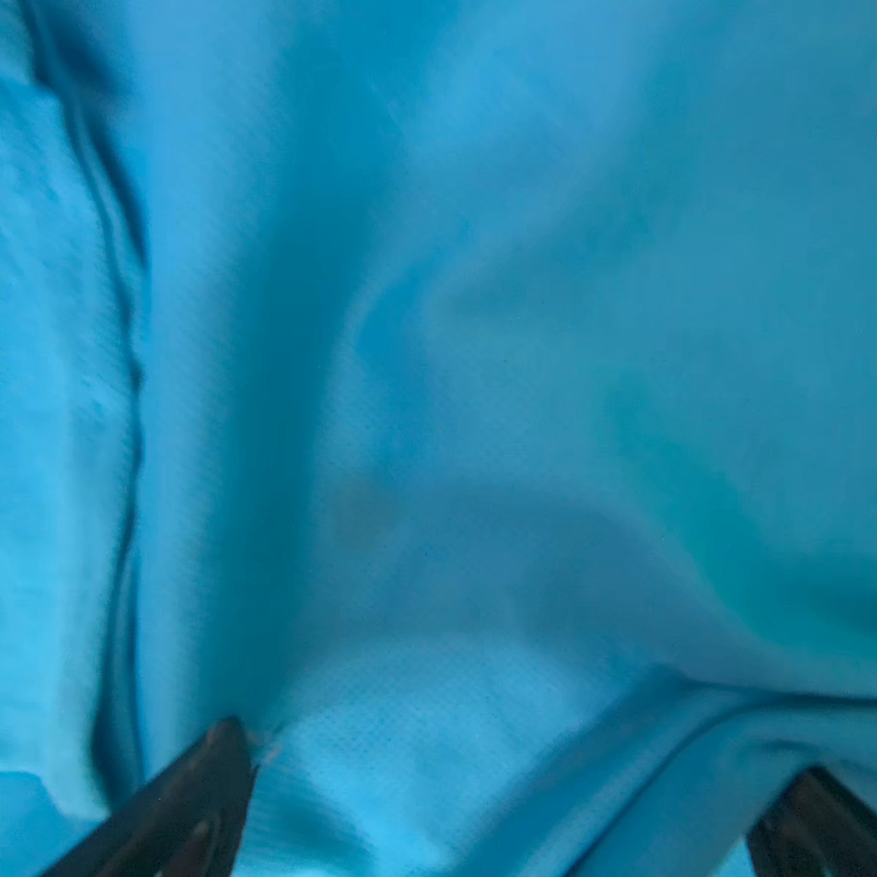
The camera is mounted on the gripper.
forward reach from the fingertips to the cloth at column 657, row 321 - 30 millimeters
hand-cam up/down offset from the tool axis to the cloth at column 657, row 321 - up by 69 millimeters
L/R of the cloth at column 657, row 321 w.r.t. gripper - right
